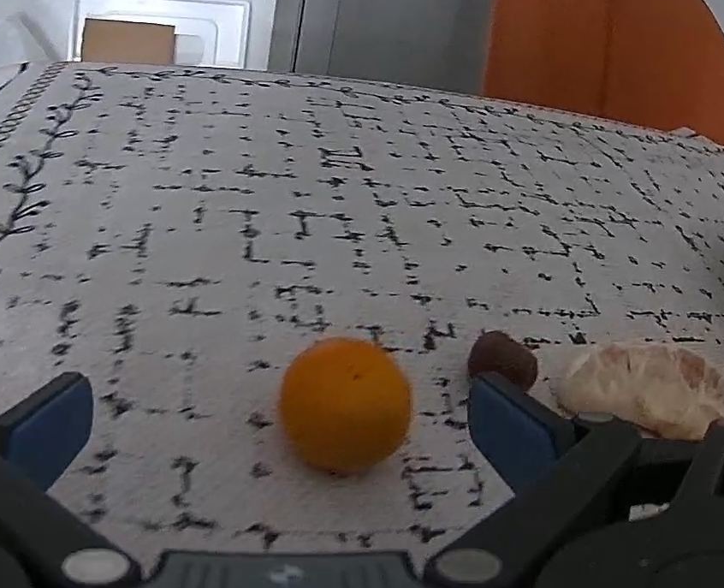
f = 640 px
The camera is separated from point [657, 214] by 37 cm.
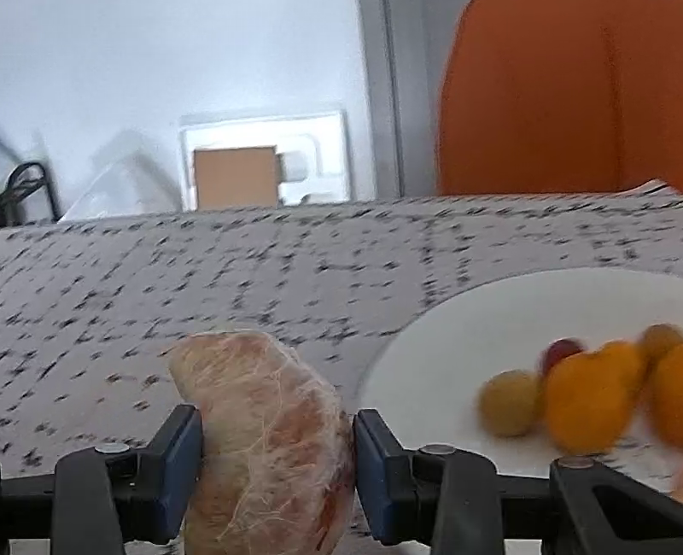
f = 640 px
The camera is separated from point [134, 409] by 29 cm.
